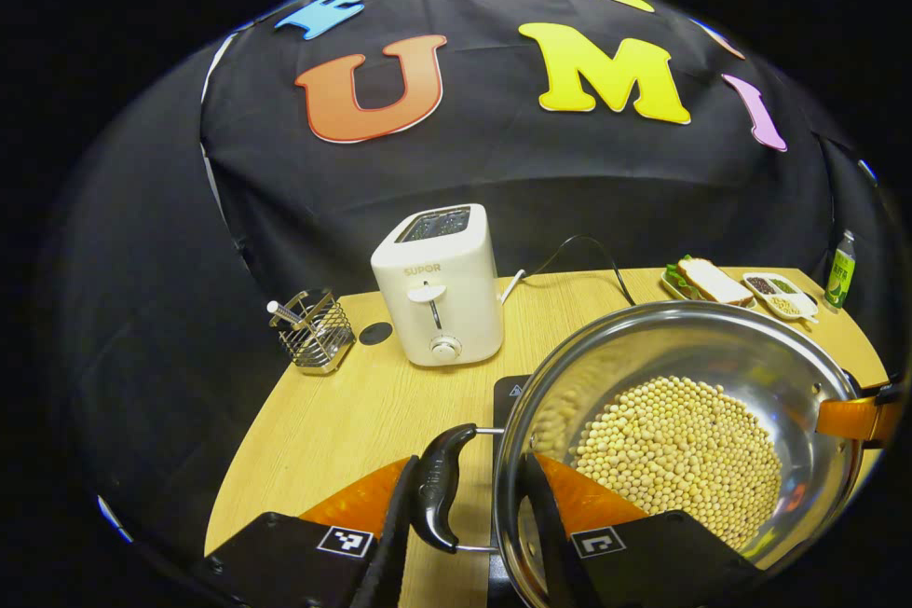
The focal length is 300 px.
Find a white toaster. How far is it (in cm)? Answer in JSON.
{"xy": [442, 283], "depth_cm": 26.8}
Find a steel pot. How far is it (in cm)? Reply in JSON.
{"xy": [728, 339], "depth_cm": 17.5}
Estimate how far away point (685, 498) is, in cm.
12.7
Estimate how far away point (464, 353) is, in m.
0.33
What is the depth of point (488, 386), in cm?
31.0
